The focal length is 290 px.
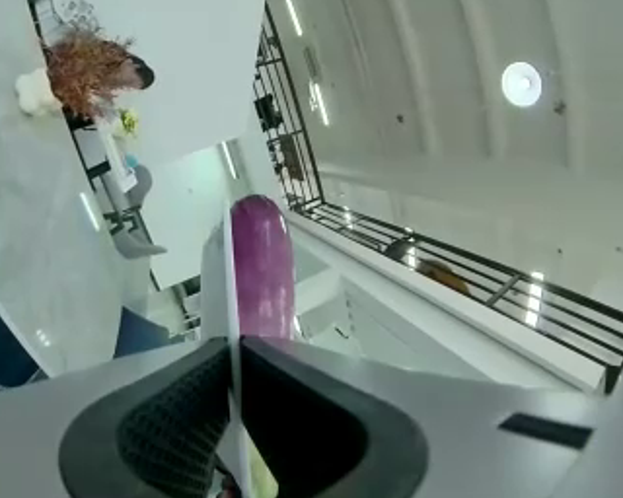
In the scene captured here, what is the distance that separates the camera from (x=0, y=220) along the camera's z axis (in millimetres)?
272

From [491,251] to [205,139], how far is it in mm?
5550

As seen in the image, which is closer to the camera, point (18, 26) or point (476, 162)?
point (18, 26)

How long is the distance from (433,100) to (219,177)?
4.427 metres

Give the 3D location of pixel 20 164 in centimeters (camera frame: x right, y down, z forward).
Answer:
(-52.1, -13.7, 35.1)

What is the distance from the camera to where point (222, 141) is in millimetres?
3333

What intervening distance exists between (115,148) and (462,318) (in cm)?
276.0

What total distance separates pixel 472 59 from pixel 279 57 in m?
3.382

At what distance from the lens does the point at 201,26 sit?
102.75 inches

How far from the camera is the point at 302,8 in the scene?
18.880ft

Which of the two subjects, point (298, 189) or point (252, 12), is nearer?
point (252, 12)

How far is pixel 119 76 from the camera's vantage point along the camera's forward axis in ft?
1.539

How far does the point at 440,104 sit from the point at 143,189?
17.553 ft

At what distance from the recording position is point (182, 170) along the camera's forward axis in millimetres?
5026

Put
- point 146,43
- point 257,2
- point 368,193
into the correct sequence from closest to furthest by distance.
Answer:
point 146,43 → point 257,2 → point 368,193

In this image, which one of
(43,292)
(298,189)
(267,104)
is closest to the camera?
(43,292)

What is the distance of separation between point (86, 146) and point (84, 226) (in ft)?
8.934

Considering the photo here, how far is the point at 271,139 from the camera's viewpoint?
5.121 m

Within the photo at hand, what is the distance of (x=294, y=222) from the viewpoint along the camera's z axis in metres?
5.028

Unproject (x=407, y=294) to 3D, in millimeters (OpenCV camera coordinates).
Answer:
(915, 440, 2901)

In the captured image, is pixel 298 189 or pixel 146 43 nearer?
pixel 146 43

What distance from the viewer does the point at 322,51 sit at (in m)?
6.256

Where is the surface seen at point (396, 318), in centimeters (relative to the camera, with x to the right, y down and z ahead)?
(78.3, 63.8, 281.1)
